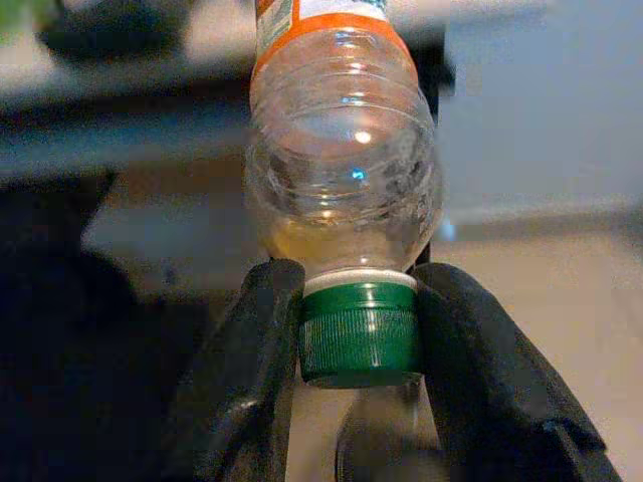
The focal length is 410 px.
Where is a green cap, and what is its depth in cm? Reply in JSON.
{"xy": [358, 328], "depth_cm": 8.4}
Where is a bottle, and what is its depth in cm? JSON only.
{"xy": [345, 175], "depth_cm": 10.9}
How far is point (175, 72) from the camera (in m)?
0.25
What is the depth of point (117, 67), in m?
0.24
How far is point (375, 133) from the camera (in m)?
0.11
